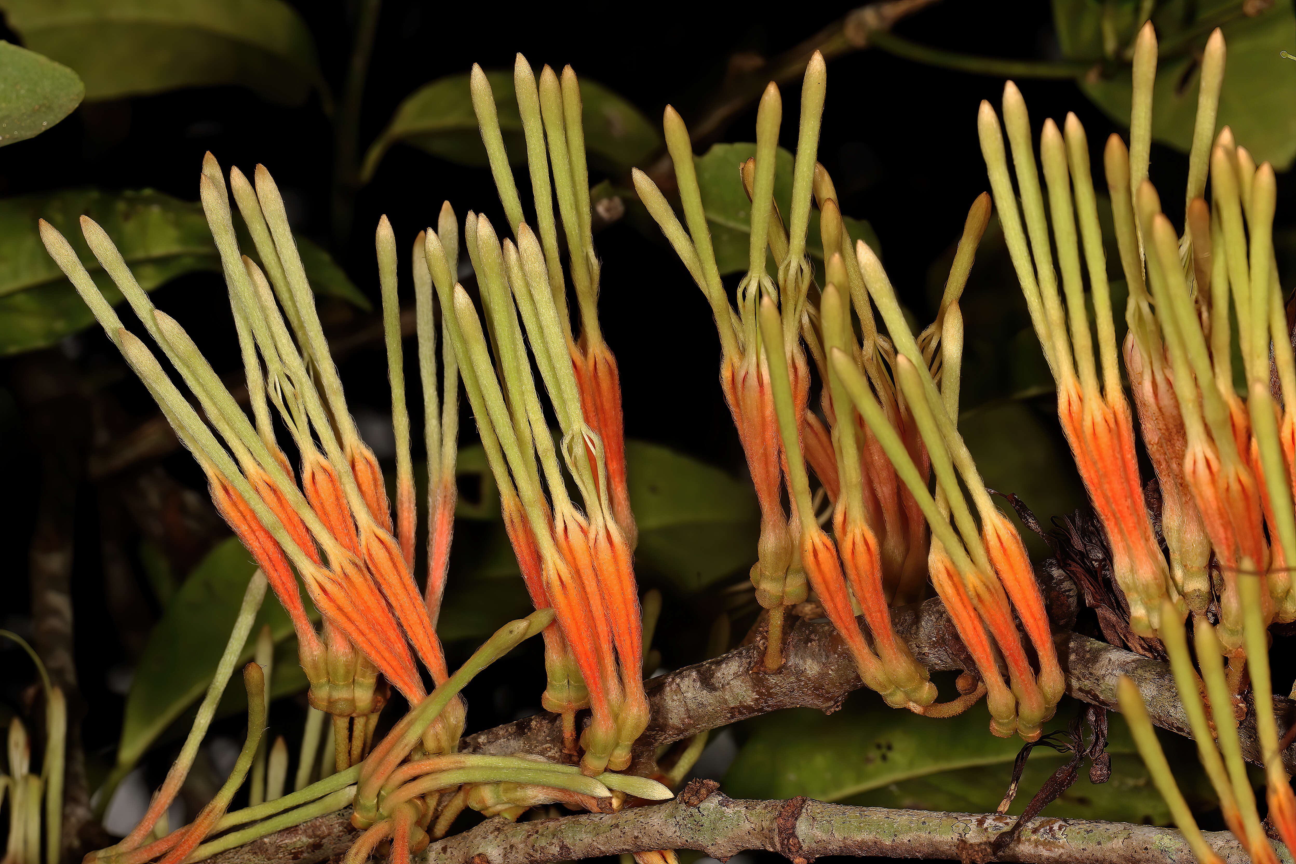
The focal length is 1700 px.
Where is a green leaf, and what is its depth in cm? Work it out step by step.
Location: (938, 763)
Edge pixels: (740, 751), (1203, 787)
Span in the image = √((1203 - 740)² + (787 - 751)²) = 464 px
True span ≈ 3.5 cm
Depth = focal length · true span / span in the image = 1700 · 3.5 / 464 = 12.8 cm
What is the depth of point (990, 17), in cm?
16.7
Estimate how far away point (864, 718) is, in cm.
13.0
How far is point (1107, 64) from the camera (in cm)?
14.5
